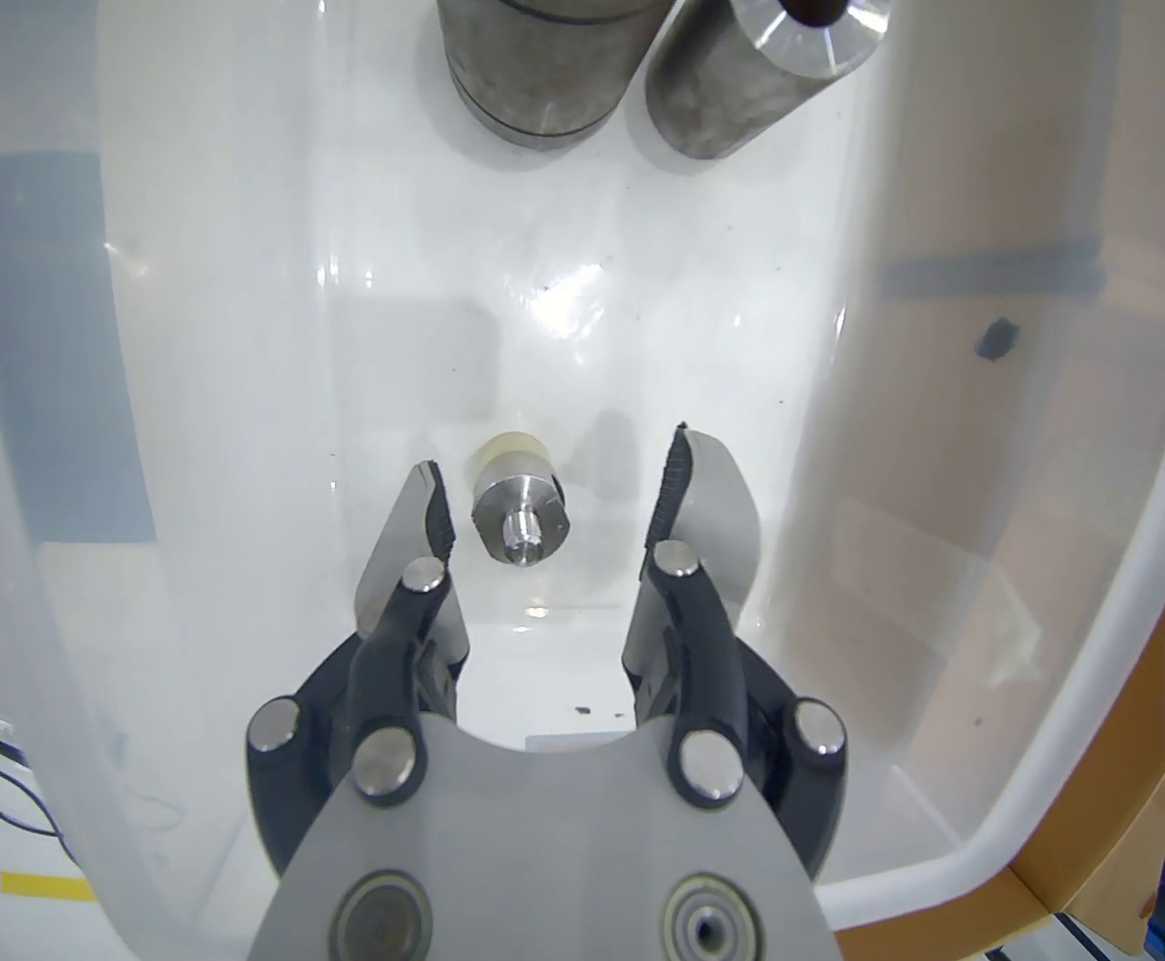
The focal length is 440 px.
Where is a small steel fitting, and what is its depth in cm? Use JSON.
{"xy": [519, 513], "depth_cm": 10.8}
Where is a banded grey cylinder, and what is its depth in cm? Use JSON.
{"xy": [546, 74], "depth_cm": 8.6}
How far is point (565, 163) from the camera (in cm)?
12.6
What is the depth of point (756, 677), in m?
0.076
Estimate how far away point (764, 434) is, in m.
0.161
